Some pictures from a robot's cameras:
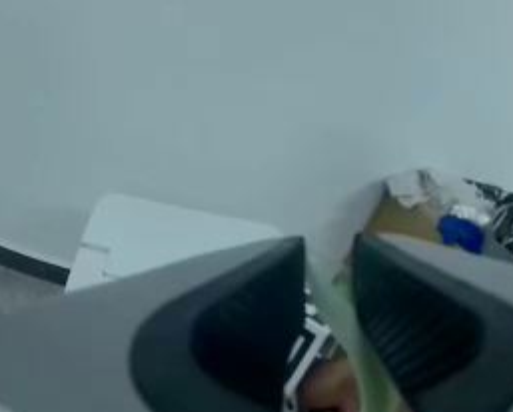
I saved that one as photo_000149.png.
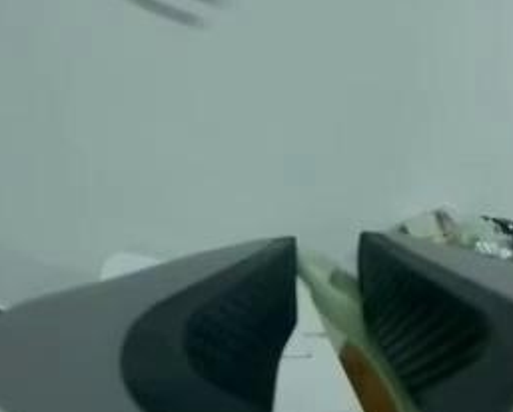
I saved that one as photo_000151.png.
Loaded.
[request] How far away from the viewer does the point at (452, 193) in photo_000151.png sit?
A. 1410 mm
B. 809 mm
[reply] B.
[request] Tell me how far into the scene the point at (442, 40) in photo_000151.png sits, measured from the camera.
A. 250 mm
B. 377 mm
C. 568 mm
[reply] C.
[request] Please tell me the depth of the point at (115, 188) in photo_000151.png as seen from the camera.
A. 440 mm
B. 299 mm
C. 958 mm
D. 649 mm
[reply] D.
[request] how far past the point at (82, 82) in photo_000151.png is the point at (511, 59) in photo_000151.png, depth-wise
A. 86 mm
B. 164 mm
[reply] A.
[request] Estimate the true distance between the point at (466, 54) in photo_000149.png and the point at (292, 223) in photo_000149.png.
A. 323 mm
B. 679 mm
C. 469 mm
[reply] B.
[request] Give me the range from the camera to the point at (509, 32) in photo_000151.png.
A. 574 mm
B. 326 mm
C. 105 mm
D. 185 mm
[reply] A.
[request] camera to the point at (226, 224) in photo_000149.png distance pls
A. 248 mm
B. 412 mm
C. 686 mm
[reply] C.
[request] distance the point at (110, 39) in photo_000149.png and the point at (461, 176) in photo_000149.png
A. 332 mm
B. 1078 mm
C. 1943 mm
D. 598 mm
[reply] B.
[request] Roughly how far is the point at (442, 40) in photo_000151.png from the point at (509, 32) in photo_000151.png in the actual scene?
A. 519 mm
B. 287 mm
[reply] B.
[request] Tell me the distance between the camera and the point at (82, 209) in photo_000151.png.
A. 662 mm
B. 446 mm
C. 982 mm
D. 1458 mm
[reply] A.
